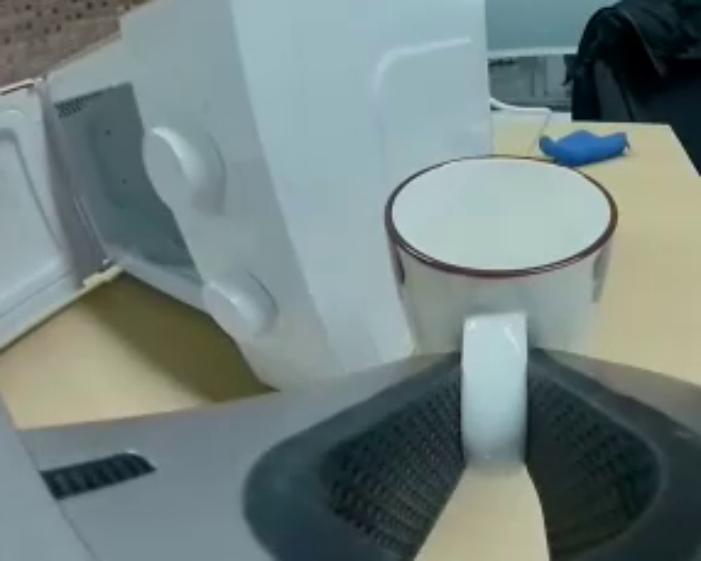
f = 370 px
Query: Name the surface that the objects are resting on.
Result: A light wood-coloured table
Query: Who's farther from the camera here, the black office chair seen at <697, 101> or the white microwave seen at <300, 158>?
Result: The black office chair
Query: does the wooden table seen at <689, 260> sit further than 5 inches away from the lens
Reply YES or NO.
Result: YES
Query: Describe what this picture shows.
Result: A gripper holds a white mug with a dark rim by its handle, next to a white microwave with its door open and a blue item further back on the table.
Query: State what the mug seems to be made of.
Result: Glazed ceramic or enamel
